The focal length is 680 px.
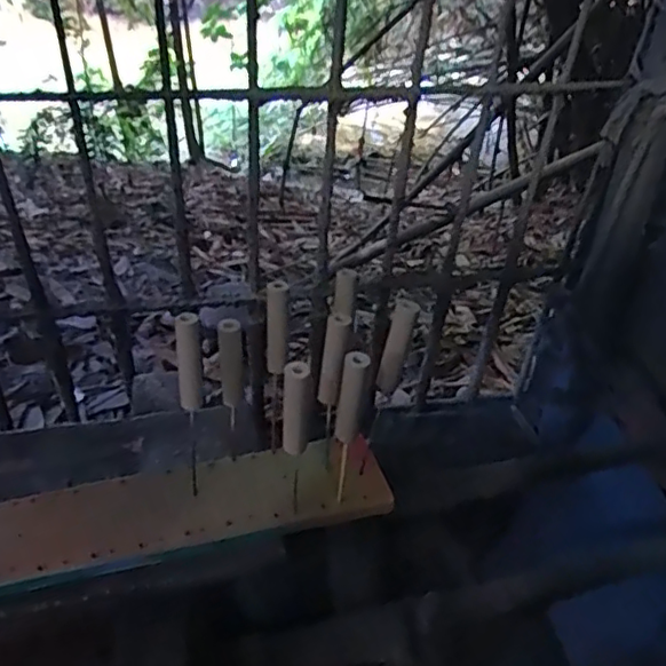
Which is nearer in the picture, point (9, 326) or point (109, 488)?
point (109, 488)

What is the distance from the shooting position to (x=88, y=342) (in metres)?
2.460

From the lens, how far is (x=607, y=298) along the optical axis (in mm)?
1103

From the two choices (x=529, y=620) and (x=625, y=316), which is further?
(x=625, y=316)

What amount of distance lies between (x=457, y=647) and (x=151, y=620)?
0.914ft

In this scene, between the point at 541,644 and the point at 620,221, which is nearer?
the point at 541,644

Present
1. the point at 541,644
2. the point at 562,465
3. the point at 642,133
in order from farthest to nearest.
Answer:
the point at 642,133
the point at 562,465
the point at 541,644

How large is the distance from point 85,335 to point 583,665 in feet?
6.415

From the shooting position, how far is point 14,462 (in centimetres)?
67.2

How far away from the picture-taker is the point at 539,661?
639 mm

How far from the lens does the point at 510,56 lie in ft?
3.240

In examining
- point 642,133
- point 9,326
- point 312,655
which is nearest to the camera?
point 312,655

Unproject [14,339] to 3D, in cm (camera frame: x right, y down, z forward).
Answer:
(-110.7, 2.2, 236.3)

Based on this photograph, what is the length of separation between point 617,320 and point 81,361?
1.765 m

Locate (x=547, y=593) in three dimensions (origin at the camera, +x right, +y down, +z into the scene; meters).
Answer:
(0.207, 0.251, 0.656)

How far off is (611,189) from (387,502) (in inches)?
25.80

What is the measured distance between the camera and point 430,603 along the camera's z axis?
64.3cm

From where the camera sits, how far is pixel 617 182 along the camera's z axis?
1.004 metres

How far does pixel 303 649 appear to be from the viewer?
589 millimetres

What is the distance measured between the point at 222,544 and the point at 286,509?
0.204ft

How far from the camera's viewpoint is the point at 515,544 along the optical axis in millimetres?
769

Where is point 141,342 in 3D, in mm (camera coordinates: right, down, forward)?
(-711, 36, 2524)

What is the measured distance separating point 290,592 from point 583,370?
702 mm
